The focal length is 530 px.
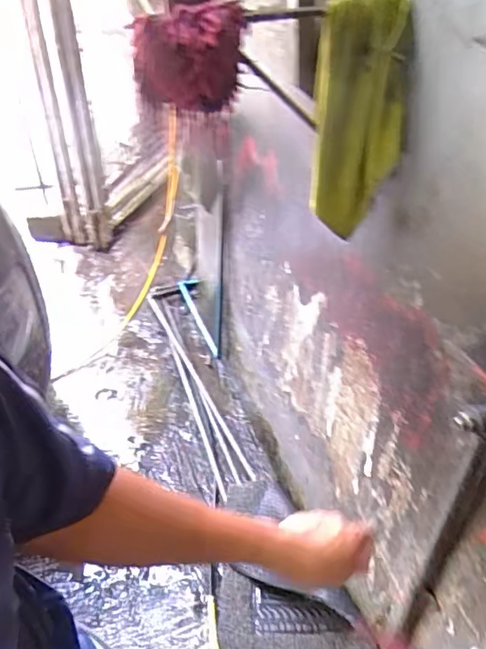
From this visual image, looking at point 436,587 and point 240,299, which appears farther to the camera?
point 240,299

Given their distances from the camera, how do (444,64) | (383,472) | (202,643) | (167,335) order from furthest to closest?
(167,335) > (202,643) > (383,472) > (444,64)

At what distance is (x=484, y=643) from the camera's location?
73.8cm

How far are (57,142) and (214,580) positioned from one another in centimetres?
216.5

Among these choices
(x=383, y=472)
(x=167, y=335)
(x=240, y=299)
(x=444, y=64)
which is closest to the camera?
(x=444, y=64)

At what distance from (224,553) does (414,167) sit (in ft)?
1.869

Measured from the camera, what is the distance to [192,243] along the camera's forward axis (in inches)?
108.43

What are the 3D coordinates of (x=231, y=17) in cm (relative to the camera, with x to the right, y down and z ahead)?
(-1.5, -37.2, 65.7)

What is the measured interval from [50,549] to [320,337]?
82.0 cm

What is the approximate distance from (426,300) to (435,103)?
0.254m

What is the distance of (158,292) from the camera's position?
2436 millimetres

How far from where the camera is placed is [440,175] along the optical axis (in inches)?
27.64

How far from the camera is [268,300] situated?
1.444m

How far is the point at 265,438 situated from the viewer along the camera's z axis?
1702mm

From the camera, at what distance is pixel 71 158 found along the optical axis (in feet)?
8.712

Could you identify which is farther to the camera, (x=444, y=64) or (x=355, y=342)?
(x=355, y=342)

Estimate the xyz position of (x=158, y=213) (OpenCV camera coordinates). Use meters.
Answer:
(-0.460, -0.600, 2.876)

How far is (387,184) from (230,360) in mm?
1321

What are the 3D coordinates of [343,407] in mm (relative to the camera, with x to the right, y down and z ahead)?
(209, 173, 1097)

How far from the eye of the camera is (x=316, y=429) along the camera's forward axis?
127.1 centimetres

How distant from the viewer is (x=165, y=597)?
1.366 meters

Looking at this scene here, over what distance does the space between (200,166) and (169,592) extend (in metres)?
1.183

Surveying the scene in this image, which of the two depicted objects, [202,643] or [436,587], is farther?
[202,643]
